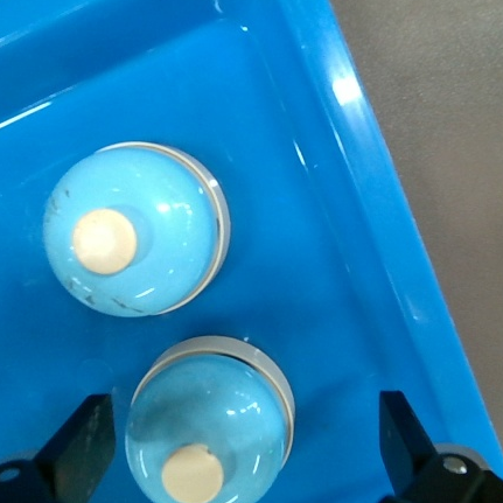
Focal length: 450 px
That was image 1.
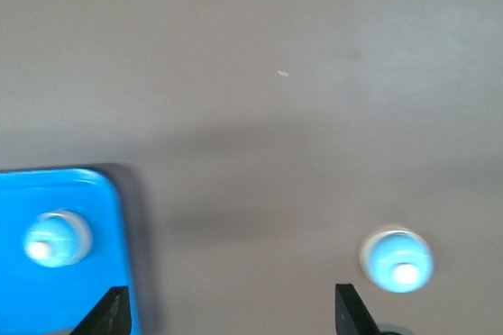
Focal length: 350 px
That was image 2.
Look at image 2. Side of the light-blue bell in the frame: right.
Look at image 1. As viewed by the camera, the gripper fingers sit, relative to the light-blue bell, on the right.
